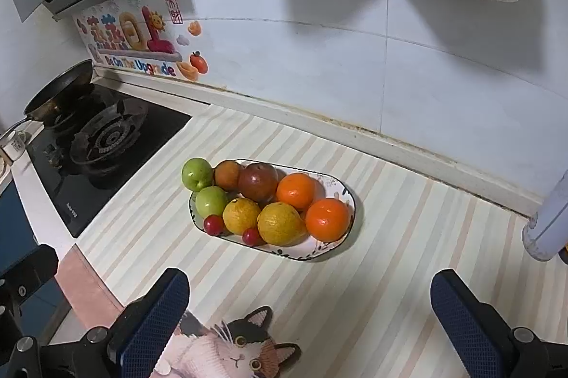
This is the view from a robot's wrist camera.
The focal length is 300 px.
Q: What's the camera depth reading for the orange located at x=328, y=219? Give it in cm. Round it. Answer in JSON.
A: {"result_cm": 39}
Q: Edge to edge, how wide is the orange located at x=328, y=219? Give it in cm. Round it. Answer in JSON.
A: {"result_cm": 6}
Q: Please tell me the depth of the oval patterned ceramic plate as seen from the camera. Give it in cm. Round it. Answer in JSON.
A: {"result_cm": 46}
